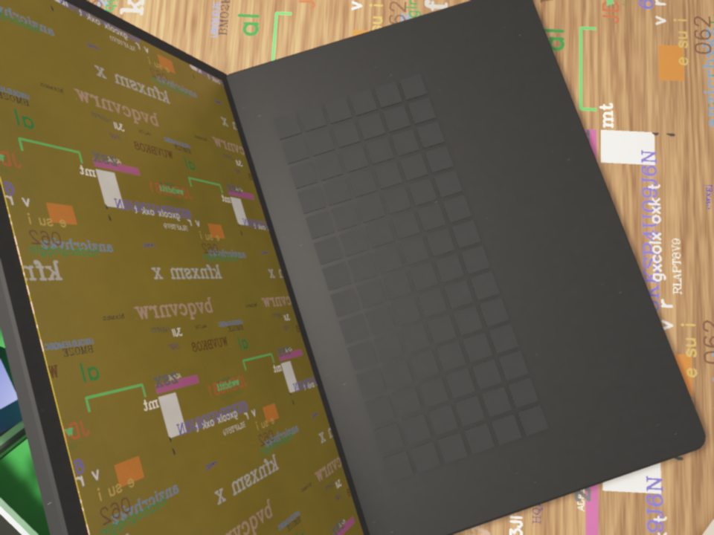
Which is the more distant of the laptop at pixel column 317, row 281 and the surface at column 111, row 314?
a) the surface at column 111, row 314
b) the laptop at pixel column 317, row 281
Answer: b
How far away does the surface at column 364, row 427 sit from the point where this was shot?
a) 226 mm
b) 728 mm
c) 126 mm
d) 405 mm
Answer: d
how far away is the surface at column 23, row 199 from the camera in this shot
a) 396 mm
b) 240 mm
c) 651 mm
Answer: b
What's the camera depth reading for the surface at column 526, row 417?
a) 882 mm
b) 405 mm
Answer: b
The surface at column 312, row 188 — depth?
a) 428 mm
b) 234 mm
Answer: a
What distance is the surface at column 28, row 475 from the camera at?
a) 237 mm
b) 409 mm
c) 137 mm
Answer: b
